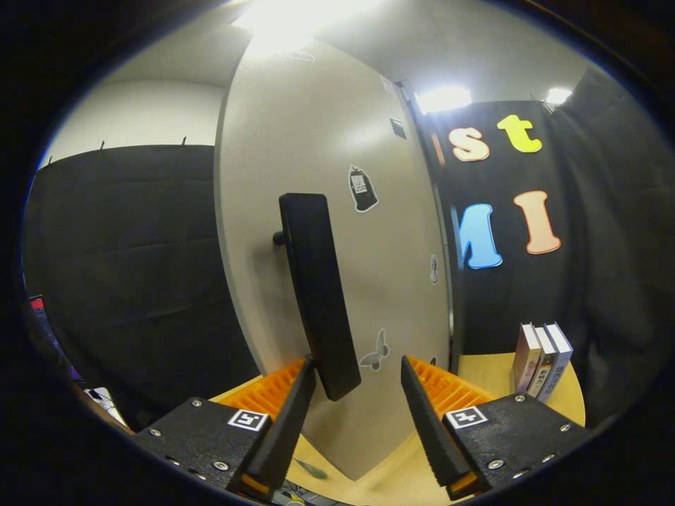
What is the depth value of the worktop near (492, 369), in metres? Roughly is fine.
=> 0.55
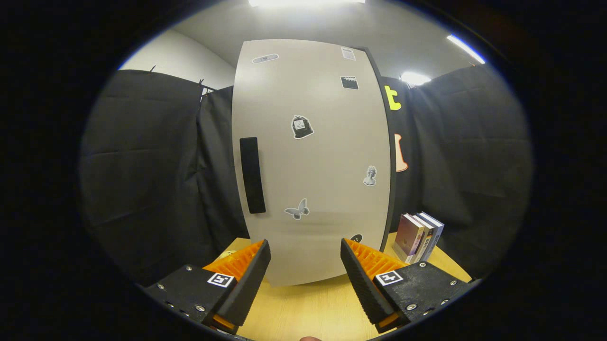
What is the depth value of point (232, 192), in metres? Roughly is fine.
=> 0.87
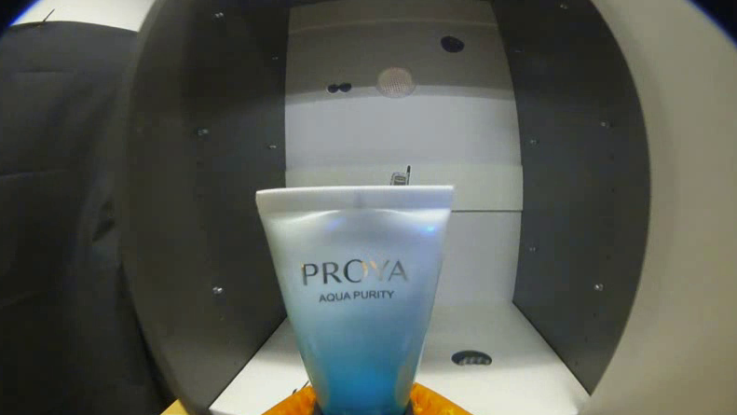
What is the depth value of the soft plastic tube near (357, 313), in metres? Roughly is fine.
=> 0.08
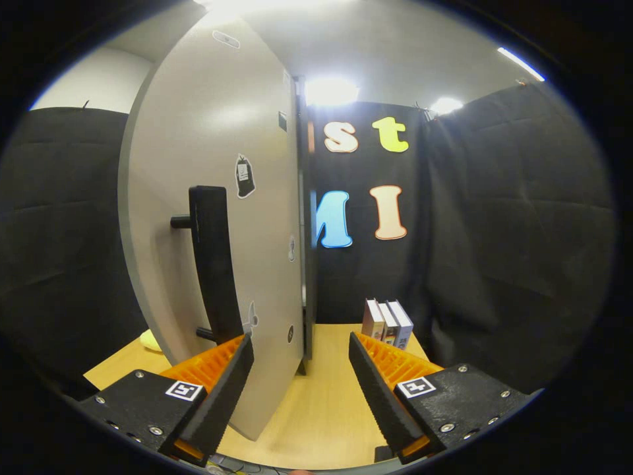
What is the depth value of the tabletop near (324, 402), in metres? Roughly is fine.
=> 0.42
